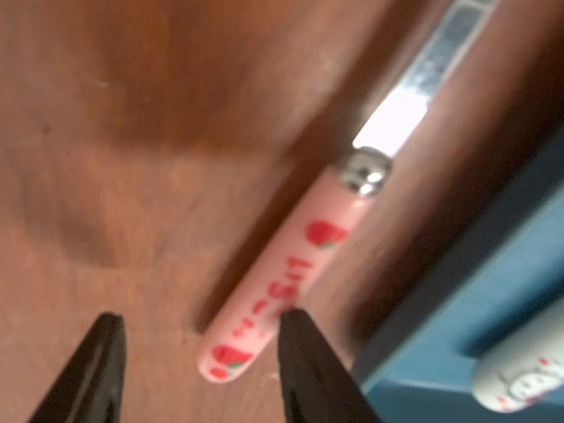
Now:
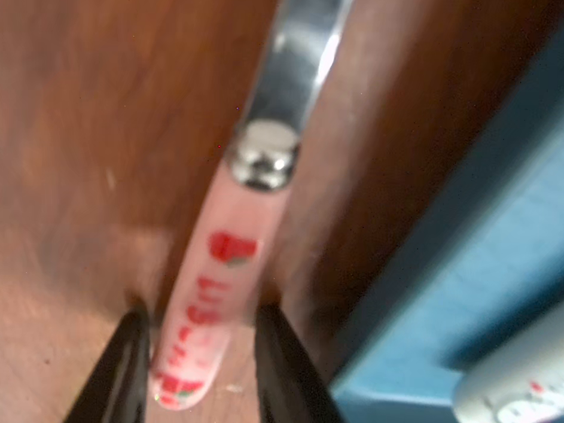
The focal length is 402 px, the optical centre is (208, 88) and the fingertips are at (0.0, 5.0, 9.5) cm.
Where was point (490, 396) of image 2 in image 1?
[505, 372]
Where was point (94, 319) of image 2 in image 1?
[179, 308]
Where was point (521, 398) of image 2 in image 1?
[531, 372]
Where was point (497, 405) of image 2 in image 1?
[510, 379]
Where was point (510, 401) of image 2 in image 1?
[522, 375]
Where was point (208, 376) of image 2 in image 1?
[257, 350]
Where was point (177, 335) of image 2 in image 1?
[250, 308]
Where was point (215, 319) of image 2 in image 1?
[292, 294]
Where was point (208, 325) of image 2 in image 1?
[283, 298]
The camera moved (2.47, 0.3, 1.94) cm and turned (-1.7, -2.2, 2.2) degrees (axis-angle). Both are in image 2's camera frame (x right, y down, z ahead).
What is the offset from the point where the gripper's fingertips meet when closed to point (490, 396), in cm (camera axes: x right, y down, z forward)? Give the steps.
Match in image 1: (505, 372)
Lens distortion: small
Corrected for the turn = (505, 372) rotated by (1.7, 2.2, -2.2) degrees = (534, 351)
Parallax in y = 351 − 396 = -45 px
Pixels from centre = 351 − 88 = 263 px
Depth = (focal length × move down − pixels from centre × move ahead) ÷ parallax = (402 × 0.3 − 263 × 1.94) ÷ (-45) = (120.6 − 510.22) ÷ (-45) = -389.62 ÷ (-45) = 8.7 cm
Right of the camera ≈ 6.1 cm
Down from the camera ≈ 6.2 cm
Offset = (right, down, depth) − fingertips = (6.1, 6.2, 8.7) − (0.0, 5.0, 9.5) = (6.1, 1.2, -0.8) cm
Is that point where the fingertips would close? no
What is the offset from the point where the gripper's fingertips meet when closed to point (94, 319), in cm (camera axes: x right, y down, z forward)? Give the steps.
Match in image 1: (179, 308)
Lens distortion: small
Corrected for the turn = (179, 308) rotated by (1.7, 2.2, -2.2) degrees = (203, 293)
Parallax in x = 203 − 94 = 109 px
Pixels from centre = 203 − 208 = -5 px
Depth = (focal length × move right − pixels from centre × move ahead) ÷ parallax = (402 × 2.47 − (-5) × 1.94) ÷ 109 = (992.94 − (-9.7)) ÷ 109 = 1002.64 ÷ 109 = 9.2 cm
Right of the camera ≈ -2.6 cm
Down from the camera ≈ 4.9 cm
Offset = (right, down, depth) − fingertips = (-2.6, 4.9, 9.2) − (0.0, 5.0, 9.5) = (-2.6, -0.1, -0.3) cm
Is that point where the fingertips would close? maybe
